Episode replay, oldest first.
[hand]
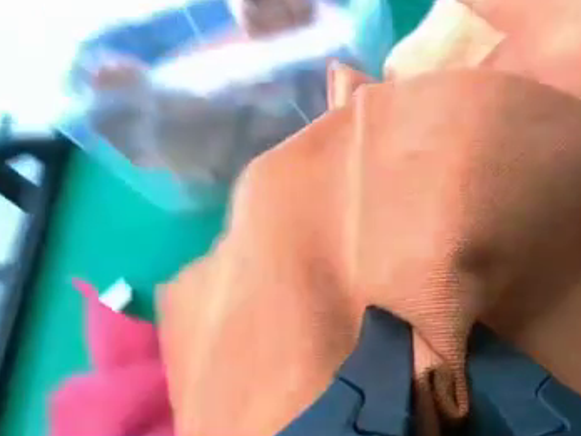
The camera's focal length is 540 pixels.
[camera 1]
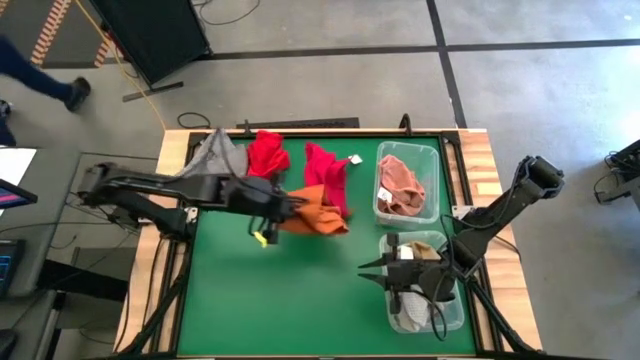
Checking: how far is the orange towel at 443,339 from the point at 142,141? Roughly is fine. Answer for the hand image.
Estimated: 34 cm.

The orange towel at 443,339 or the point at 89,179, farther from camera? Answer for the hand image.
The more distant is the point at 89,179.

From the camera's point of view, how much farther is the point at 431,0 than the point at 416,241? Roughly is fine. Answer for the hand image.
Estimated 42 cm.

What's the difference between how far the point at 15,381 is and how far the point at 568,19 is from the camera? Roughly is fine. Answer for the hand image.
About 32 cm.

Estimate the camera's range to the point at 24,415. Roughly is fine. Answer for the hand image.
Roughly 43 cm from the viewpoint.

